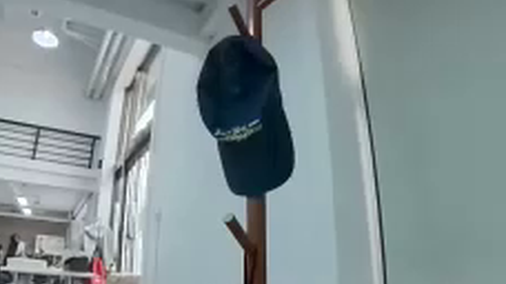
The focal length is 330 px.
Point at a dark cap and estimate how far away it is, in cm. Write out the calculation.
Pixel: (240, 87)
Endpoints: (204, 124), (282, 108)
Span in pixels = sqrt((282 - 204)^2 + (124 - 108)^2) = 80 px
Actual span ≈ 14.2 cm
Distance from the camera = focal length * actual span / span in pixels = 330 * 14.2 / 80 = 58.6 cm
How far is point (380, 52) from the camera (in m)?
1.464
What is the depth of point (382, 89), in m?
1.429
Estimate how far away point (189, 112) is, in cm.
270.0
